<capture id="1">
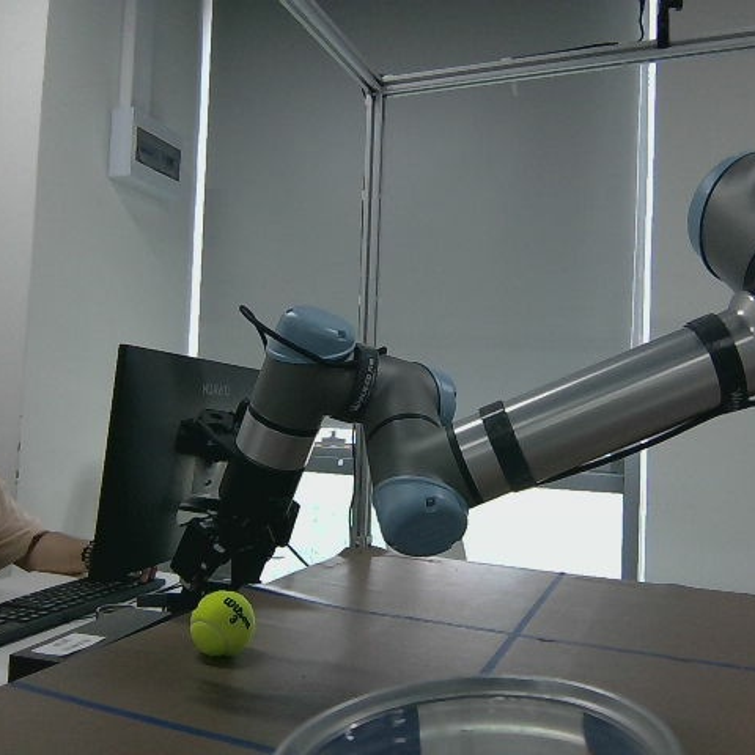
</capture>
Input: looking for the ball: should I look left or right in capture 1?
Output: Left.
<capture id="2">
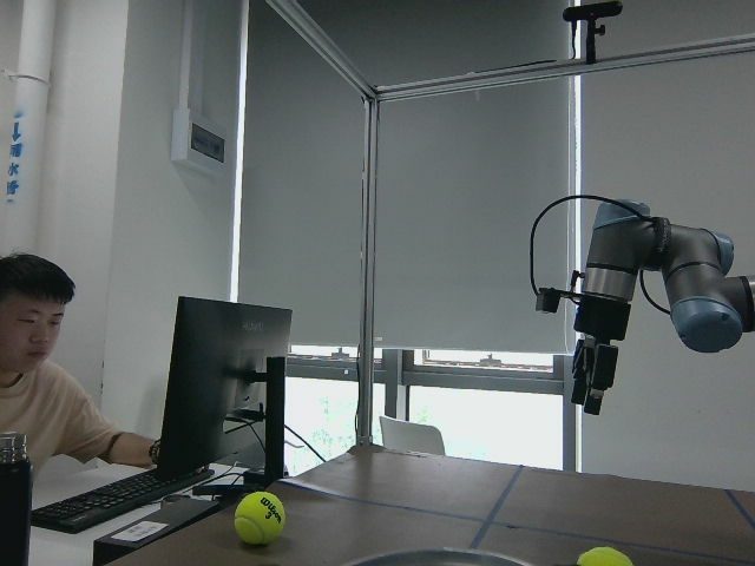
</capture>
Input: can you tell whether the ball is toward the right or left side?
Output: Left.
